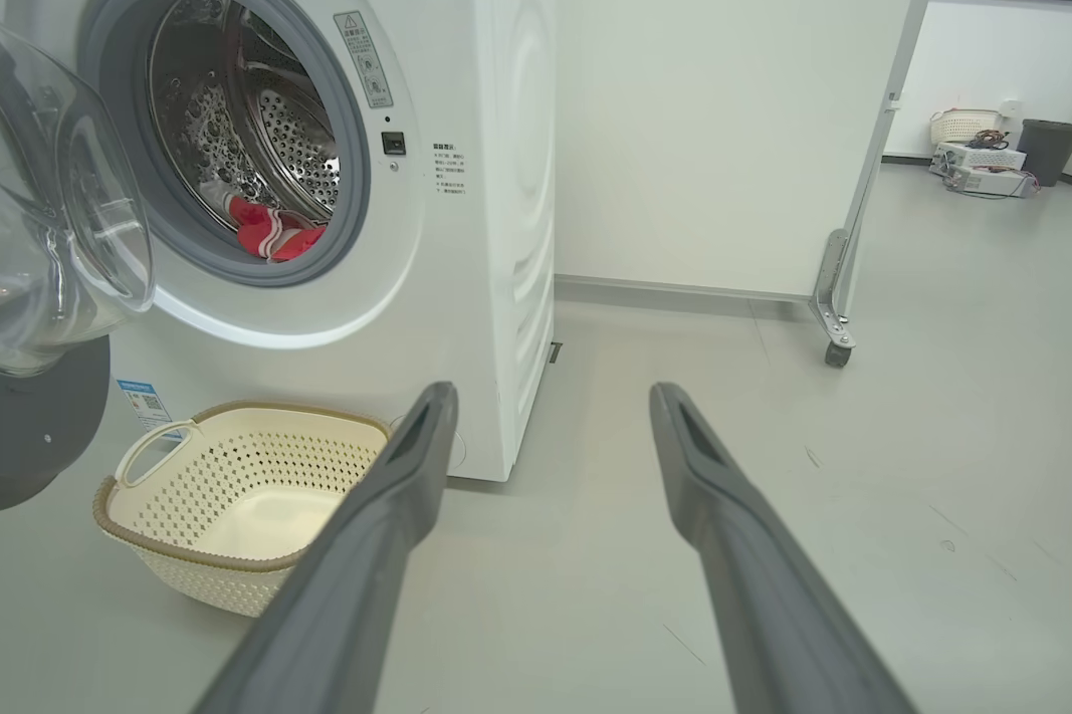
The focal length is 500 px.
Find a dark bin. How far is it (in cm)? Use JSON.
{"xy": [1052, 146], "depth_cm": 216.4}
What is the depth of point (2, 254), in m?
0.32
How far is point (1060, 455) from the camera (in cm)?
80.8
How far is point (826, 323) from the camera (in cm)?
106.3
